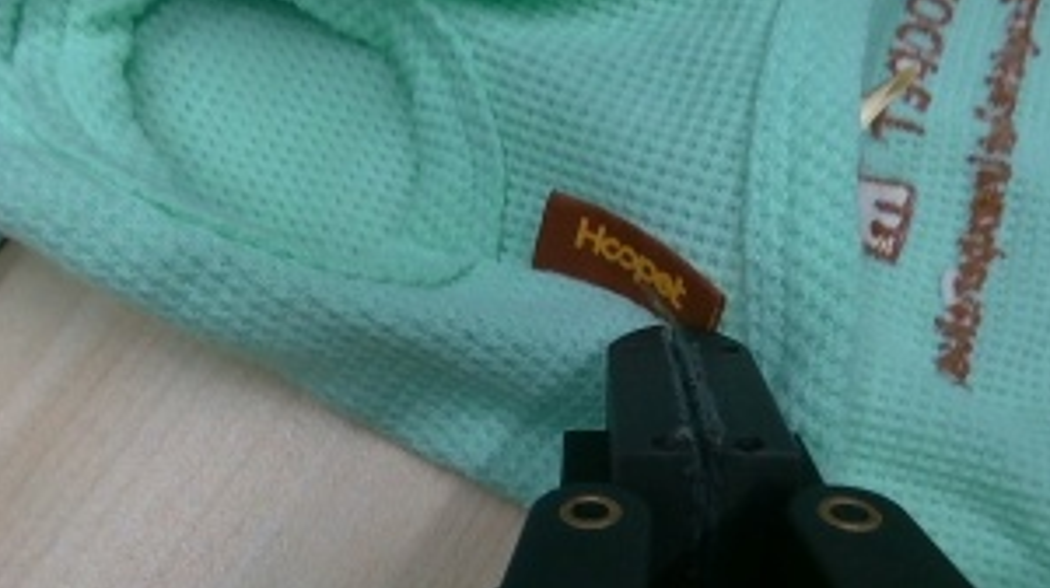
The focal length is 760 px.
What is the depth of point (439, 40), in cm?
11.8
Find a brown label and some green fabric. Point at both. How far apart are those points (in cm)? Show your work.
Brown label: at (593, 246), depth ≈ 10.0 cm
Green fabric: at (267, 113), depth ≈ 10.6 cm
Offset across the image ≈ 5.0 cm
Depth offset = 10.6 - 10.0 = 0.6 cm
Straight-line distance = sqrt(offset across the image^2 + depth offset^2) = sqrt(5.0^2 + 0.6^2) = 5.0 cm
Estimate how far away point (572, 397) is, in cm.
9.4
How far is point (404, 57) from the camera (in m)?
0.108
